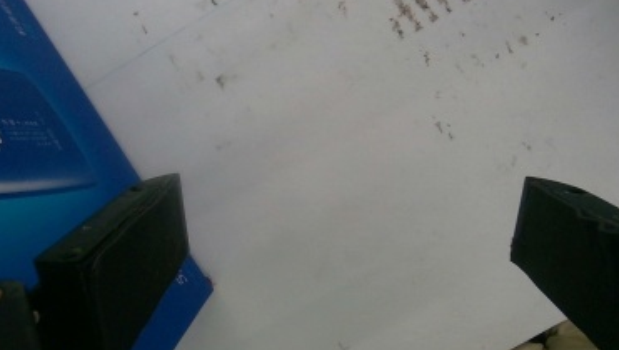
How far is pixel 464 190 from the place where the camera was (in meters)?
0.239

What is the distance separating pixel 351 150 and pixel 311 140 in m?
0.027

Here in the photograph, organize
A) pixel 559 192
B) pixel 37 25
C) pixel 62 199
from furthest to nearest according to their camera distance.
1. pixel 37 25
2. pixel 62 199
3. pixel 559 192

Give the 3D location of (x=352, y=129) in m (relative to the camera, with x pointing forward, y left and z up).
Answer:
(0.234, -0.028, 0.030)

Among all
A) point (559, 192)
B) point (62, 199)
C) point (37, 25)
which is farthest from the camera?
point (37, 25)

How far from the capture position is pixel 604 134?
0.234 meters

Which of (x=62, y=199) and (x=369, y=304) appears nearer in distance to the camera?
(x=62, y=199)

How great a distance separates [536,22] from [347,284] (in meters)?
0.210

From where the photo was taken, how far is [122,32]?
0.227 meters

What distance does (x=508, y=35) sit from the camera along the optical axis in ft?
0.745

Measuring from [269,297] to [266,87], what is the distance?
14.0 cm

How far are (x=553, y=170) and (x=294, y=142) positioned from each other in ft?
0.565

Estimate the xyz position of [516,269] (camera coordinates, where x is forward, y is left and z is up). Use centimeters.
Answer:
(24.6, -14.1, -6.4)

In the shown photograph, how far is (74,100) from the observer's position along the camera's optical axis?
0.212 metres

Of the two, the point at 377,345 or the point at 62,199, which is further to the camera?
the point at 377,345

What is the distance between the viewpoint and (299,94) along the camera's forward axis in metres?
0.232

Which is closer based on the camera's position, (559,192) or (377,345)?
(559,192)

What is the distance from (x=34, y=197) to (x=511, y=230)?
268 mm

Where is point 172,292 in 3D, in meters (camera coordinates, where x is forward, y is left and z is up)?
(0.200, 0.075, -0.064)

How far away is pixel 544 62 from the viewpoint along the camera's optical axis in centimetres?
22.9

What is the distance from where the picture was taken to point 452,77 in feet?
0.756

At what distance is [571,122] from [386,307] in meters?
0.174

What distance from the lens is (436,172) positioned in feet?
0.780
